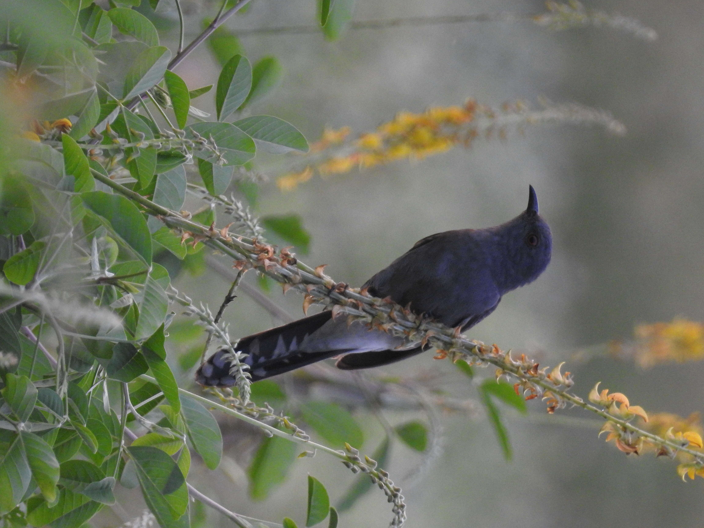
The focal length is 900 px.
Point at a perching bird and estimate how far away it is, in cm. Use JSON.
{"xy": [412, 281], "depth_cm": 49.2}
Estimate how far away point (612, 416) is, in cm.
33.4
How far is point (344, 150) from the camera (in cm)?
48.1
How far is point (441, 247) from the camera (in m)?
0.499
